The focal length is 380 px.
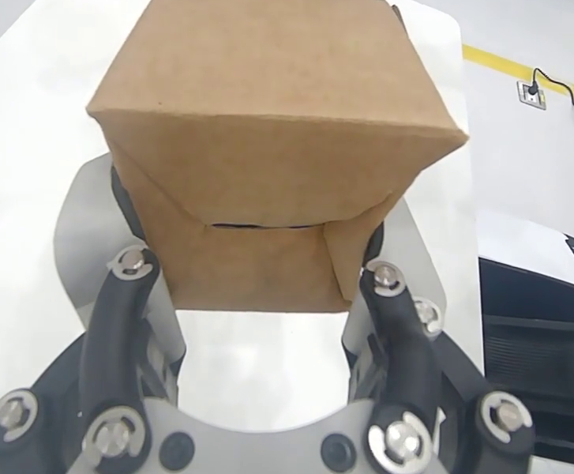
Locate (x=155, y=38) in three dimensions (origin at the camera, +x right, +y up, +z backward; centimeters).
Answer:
(-3.3, 5.0, -8.8)

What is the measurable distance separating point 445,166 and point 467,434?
18.03 inches

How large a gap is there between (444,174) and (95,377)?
0.480m

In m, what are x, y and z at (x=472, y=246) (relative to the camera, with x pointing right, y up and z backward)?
(0.213, -0.010, -0.450)

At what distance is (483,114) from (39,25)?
1482mm

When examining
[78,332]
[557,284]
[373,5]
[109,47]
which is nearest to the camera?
[373,5]

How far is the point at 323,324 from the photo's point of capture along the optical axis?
14.24 inches

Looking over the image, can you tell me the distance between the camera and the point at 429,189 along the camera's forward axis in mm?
461

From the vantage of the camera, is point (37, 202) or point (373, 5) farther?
point (37, 202)

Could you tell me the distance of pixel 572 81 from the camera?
164.2 centimetres

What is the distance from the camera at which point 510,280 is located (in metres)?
0.754

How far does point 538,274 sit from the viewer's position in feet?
2.451

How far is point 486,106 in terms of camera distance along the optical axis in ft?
4.760

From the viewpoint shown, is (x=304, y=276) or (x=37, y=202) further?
(x=37, y=202)

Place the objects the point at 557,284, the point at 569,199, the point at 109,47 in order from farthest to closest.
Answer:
the point at 569,199 > the point at 557,284 > the point at 109,47

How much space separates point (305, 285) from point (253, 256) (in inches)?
0.79

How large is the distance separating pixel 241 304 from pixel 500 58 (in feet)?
6.301

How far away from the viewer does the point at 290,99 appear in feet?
0.241

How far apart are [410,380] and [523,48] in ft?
6.885

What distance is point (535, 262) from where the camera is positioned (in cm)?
75.9

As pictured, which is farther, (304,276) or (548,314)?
(548,314)

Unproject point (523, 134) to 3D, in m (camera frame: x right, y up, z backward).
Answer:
(0.900, 0.386, -1.431)

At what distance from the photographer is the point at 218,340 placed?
33.1cm
